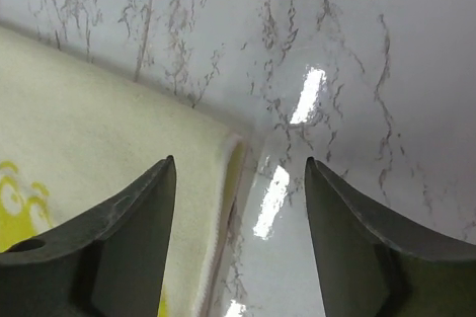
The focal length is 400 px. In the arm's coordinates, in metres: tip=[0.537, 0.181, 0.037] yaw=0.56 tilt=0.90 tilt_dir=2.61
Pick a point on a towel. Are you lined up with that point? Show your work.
Towel: at (56, 134)
Going straight down, the gripper lands at: (268, 158)
Gap right in the image ≈ -0.142 m
Gap up in the image ≈ 0.002 m
Image right, in the arm's axes = (cos(yaw), sin(yaw)) = (cos(0.56), sin(0.56)) = (0.847, 0.531)
Image up, in the arm's axes = (-sin(yaw), cos(yaw)) = (-0.531, 0.847)
Move = gap right × image right + gap up × image up = -0.142 × (0.847, 0.531) + 0.002 × (-0.531, 0.847) = (-0.121, -0.074) m
New position = tip + move = (0.537, 0.181) + (-0.121, -0.074) = (0.416, 0.107) m
Length of the move = √((-0.121)² + (-0.074)²) = 0.142 m
Lined up (within 0.02 m)? 0.142 ≥ 0.02, so no
